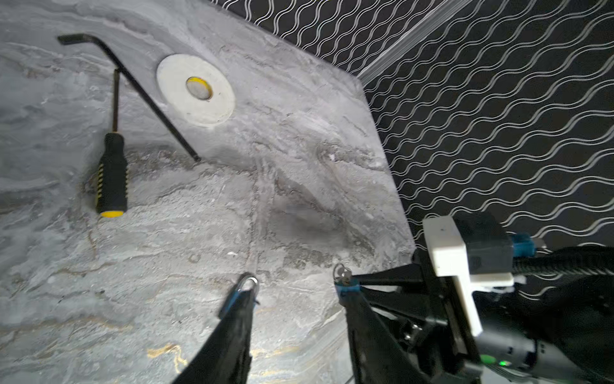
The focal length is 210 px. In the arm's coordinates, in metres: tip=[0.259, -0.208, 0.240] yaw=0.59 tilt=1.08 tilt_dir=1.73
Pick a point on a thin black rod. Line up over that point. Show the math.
Thin black rod: pixel (80, 37)
Where the gripper would land: (178, 300)
Offset right in the picture ≈ -0.179 m
Offset up in the picture ≈ 0.280 m
Picture right, in the arm's axes = (cos(yaw), sin(yaw)) = (cos(0.59), sin(0.59)) = (0.831, 0.556)
Picture up, in the arm's axes = (-sin(yaw), cos(yaw)) = (-0.556, 0.831)
Move = offset right × picture right + offset up × picture up = -0.179 × (0.831, 0.556) + 0.280 × (-0.556, 0.831) = (-0.304, 0.133) m
New position = tip + move = (0.259, -0.208) + (-0.304, 0.133) = (-0.045, -0.075) m
Distance to move = √((-0.304)² + 0.133²) = 0.332 m
Lined up already (within 0.02 m)? 0.332 ≥ 0.02, so no
